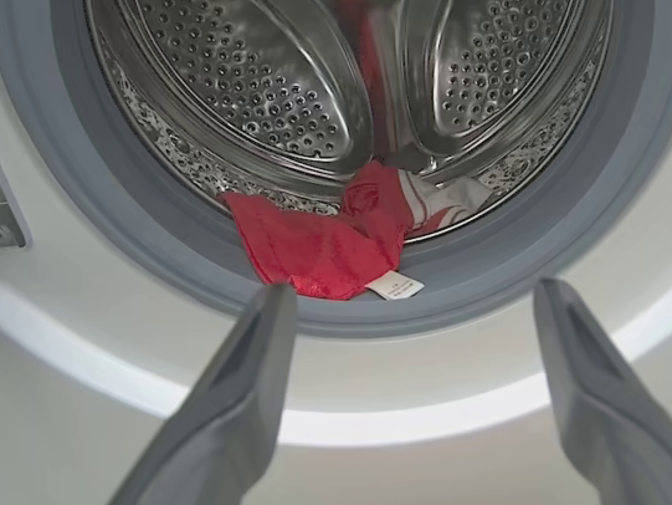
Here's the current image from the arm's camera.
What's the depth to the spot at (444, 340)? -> about 377 mm
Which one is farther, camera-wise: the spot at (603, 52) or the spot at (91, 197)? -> the spot at (91, 197)
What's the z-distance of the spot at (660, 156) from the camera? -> about 304 mm
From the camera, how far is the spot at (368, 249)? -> about 349 mm
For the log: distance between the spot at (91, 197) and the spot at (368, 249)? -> about 149 mm
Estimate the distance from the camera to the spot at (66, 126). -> about 311 mm
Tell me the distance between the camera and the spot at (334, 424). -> about 404 mm
